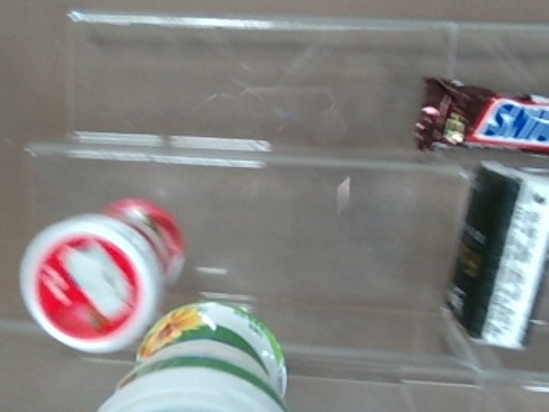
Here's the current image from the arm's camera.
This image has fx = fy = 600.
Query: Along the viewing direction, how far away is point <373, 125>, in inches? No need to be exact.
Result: 16 inches
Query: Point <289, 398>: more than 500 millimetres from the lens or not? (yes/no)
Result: No
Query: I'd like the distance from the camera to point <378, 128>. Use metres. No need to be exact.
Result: 0.40 metres
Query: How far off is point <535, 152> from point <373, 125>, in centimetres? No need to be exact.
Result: 10 centimetres
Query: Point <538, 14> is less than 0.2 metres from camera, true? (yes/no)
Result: No
